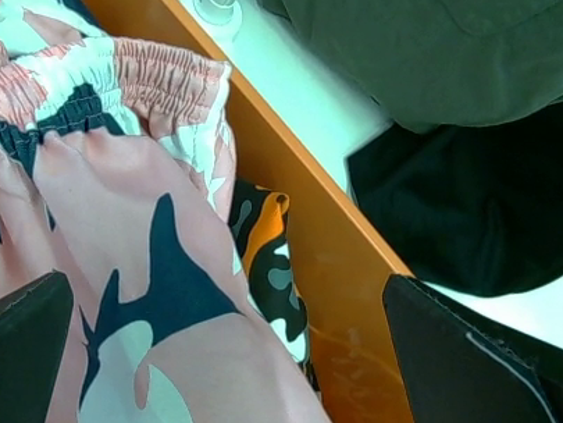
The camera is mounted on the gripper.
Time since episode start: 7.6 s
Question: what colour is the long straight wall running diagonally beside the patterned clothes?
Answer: The wall is orange.

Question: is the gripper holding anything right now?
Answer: No, the jaws are open with nothing gripped between them.

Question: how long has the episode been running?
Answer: It has been running for 7.6 s.

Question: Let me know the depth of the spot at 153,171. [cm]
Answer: 18.0 cm

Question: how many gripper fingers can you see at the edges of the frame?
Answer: Two gripper fingers are visible.

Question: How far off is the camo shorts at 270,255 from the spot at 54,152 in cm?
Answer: 12.0 cm

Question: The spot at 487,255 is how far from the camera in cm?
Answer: 49.3 cm

